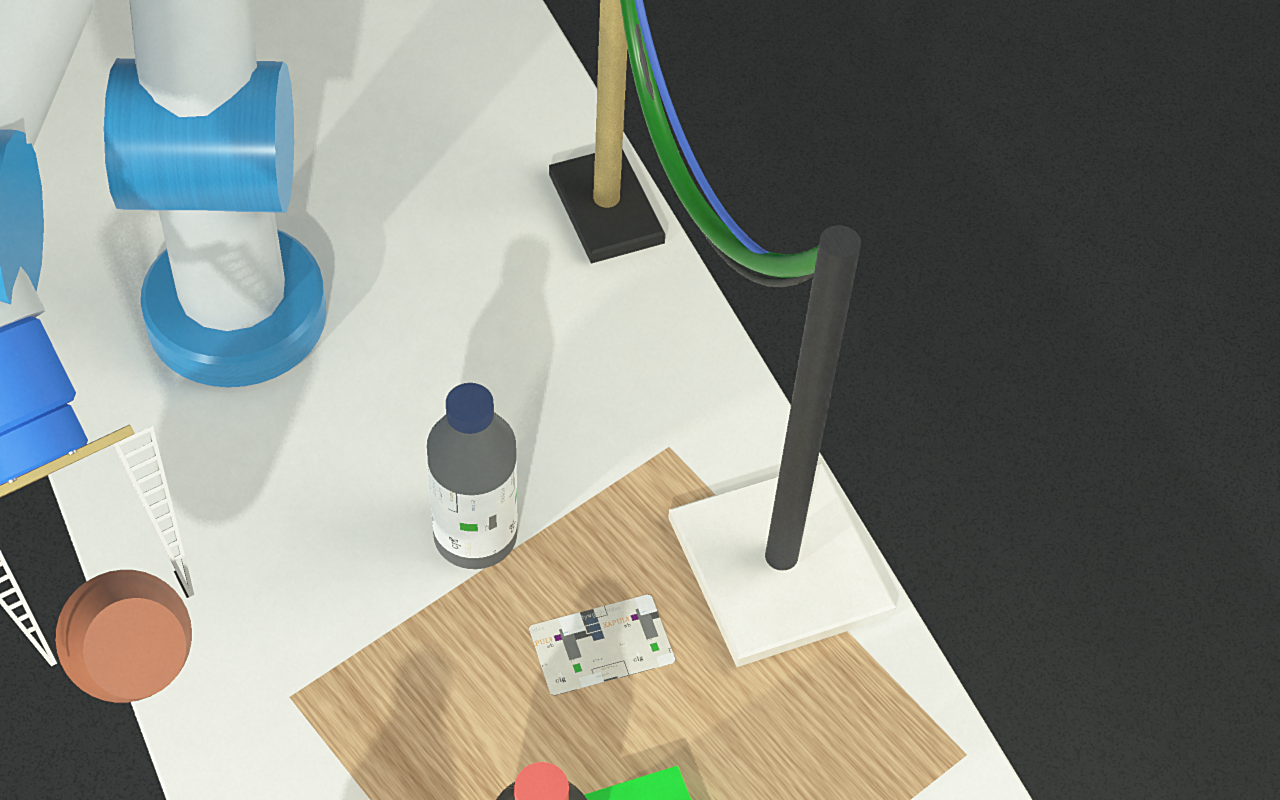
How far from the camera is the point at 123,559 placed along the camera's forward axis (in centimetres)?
141.3

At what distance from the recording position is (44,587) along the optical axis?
2.254 m

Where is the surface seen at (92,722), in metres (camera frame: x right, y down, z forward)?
(-0.565, 0.333, 2.166)

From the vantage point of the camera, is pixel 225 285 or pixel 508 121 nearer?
pixel 225 285

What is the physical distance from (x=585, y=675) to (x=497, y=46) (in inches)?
22.63

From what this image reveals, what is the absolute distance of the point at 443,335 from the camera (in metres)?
1.532

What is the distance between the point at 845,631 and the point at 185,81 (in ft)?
1.827

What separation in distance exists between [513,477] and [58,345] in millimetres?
380

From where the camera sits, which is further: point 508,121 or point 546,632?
point 508,121

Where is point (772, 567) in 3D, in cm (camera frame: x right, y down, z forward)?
(8.9, 11.3, 141.2)

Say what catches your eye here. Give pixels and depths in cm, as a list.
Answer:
- bottle (472, 480): 133.0 cm
- cup (123, 636): 109.4 cm

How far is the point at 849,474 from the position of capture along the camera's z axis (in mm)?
2380

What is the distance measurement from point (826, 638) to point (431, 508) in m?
0.277

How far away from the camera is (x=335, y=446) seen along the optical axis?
4.830 feet

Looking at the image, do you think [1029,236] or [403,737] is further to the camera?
[1029,236]

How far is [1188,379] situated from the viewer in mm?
2477

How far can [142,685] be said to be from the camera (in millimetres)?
1096

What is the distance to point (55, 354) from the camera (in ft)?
3.693
